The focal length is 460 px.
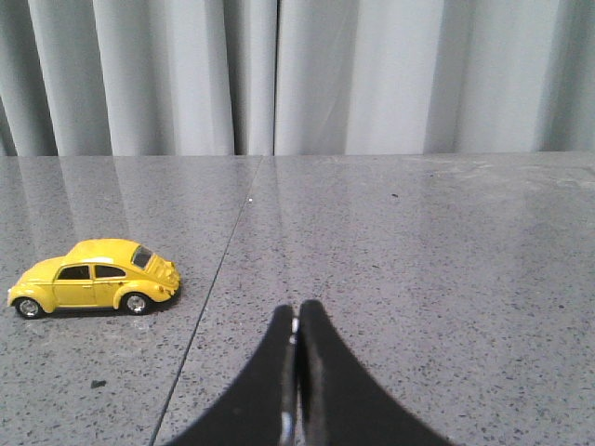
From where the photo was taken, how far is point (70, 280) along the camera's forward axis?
0.980 ft

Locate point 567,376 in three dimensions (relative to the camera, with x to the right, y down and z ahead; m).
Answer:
(0.144, 0.087, 0.244)

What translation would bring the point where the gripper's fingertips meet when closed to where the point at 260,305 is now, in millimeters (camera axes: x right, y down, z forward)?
(-26, 32, 197)

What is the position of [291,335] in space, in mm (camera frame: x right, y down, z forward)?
(-1, 25, 94)

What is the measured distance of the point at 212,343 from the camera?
0.275 m

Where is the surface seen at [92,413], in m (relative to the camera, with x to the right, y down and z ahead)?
(-0.099, 0.099, 0.226)

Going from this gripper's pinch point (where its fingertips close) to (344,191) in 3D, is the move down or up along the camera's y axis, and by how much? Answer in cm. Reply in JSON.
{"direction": "up", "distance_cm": 5.6}

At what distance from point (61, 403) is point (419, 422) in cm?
22.4

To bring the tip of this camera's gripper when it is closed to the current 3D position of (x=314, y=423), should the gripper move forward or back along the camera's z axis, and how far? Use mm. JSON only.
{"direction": "back", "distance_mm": 47}

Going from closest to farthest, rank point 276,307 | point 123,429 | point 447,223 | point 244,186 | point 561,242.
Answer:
point 123,429 < point 276,307 < point 561,242 < point 447,223 < point 244,186

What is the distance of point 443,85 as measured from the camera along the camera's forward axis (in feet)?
2.173

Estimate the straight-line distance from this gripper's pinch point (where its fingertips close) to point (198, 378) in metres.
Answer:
0.154

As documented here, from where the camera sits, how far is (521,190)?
0.527m

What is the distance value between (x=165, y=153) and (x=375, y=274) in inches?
19.17

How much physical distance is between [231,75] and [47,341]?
481mm

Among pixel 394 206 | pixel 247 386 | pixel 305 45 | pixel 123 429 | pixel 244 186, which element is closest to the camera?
pixel 247 386

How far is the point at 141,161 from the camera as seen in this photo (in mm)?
678

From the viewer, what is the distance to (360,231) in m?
0.426

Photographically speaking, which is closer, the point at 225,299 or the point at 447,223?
the point at 225,299

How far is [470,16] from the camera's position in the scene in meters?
0.634

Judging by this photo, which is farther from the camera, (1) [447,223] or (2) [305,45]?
(2) [305,45]

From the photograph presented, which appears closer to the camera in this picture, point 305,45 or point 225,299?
point 225,299

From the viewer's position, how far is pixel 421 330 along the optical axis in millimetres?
284

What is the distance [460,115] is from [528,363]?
0.510m

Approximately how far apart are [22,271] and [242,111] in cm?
40.0

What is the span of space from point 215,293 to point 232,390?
0.259 m

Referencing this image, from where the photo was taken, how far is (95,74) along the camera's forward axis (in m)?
0.708
